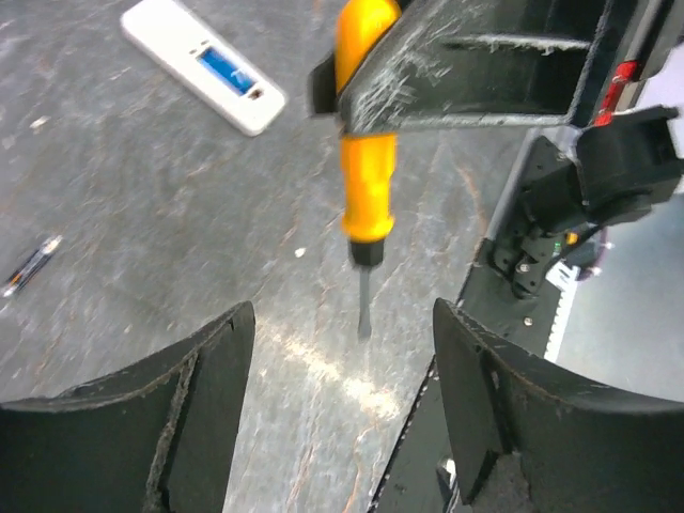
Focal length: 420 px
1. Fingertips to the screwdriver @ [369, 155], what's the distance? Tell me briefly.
Straight-line range from the fingertips to the screwdriver @ [369, 155]: 5.6 centimetres.
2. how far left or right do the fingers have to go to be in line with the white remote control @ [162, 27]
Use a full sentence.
The off-center distance of the white remote control @ [162, 27] from the gripper centerline is 14.0 centimetres left.
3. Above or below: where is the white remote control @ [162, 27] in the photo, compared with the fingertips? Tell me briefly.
The white remote control @ [162, 27] appears above the fingertips in the photo.
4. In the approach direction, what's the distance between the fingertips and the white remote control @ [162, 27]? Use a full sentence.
In the pointing direction, the distance still to close between the jaws and the white remote control @ [162, 27] is 26.3 centimetres.
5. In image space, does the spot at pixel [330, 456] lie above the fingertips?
No.
